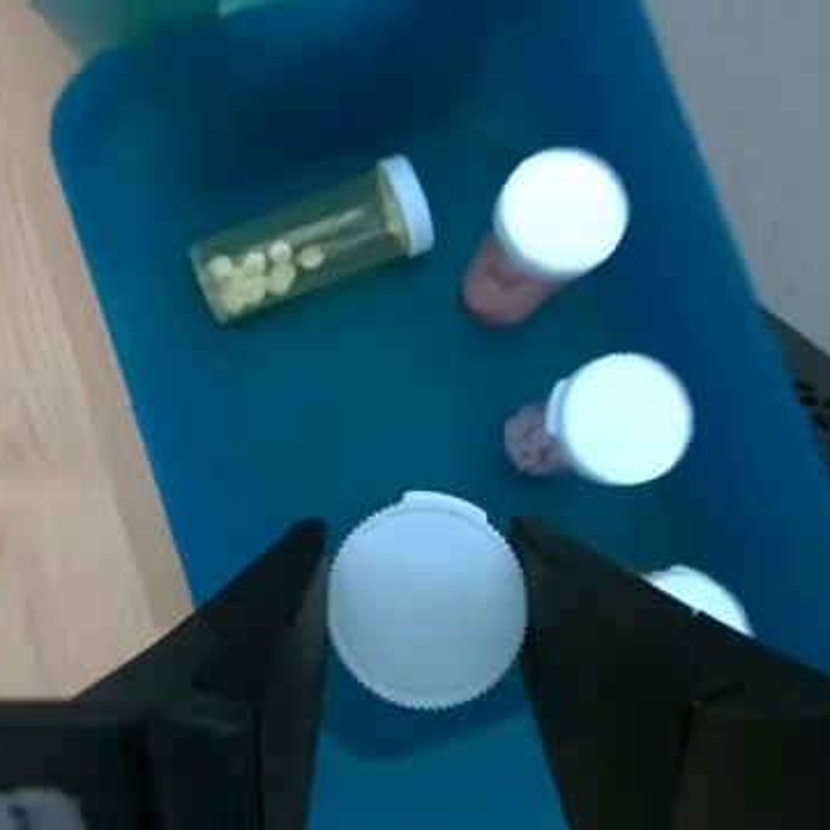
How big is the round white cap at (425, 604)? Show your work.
Real span ~ 2.6 cm
Opposite edges: (365, 523), (488, 688)
Span in the image = sqrt((488 - 365)**2 + (688 - 523)**2) = 206 px
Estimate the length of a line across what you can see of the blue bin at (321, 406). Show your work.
Real span ~ 12.3 cm
Opposite edges: (160, 484), (753, 296)
Span in the image = sqrt((753 - 160)**2 + (484 - 296)**2) = 622 px
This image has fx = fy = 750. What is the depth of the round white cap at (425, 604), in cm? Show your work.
Depth = focal length * real span / span in the image = 750 * 2.6 / 206 = 9.5 cm
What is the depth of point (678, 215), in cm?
15.7
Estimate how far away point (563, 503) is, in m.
0.207
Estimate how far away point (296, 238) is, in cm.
19.8
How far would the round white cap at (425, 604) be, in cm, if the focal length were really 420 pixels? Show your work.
Depth = focal length * real span / span in the image = 420 * 2.6 / 206 = 5.3 cm
